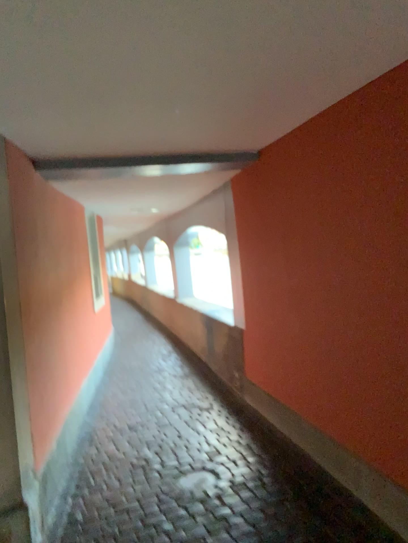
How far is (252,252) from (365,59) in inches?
80.4

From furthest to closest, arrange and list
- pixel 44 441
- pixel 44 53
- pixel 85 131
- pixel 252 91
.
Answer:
pixel 44 441
pixel 85 131
pixel 252 91
pixel 44 53

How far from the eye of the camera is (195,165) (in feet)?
10.3

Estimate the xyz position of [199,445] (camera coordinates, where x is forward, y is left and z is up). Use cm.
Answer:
(325, 2, -128)

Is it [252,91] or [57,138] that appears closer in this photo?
[252,91]

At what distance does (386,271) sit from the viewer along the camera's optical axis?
207 centimetres

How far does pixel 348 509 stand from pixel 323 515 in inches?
5.5

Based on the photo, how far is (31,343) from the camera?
2.69m

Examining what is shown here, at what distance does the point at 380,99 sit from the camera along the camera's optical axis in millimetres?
1972

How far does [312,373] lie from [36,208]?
2.00 metres

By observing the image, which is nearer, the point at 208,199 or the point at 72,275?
the point at 72,275

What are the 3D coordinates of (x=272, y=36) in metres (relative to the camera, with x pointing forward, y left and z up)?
(1.49, -0.22, 0.75)

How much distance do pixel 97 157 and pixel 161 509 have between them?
209 cm

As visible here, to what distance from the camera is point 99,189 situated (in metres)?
3.62

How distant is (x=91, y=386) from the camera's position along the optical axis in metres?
4.39

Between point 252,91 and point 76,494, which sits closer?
point 252,91

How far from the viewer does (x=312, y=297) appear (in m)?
2.77

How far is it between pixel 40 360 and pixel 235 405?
1.94 m

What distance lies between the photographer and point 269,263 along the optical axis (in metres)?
3.34

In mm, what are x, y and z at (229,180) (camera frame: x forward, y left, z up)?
(3885, -225, 725)

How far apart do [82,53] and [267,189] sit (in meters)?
1.98

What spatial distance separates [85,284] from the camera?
4895 mm

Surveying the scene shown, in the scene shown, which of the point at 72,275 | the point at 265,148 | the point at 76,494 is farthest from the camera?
the point at 72,275
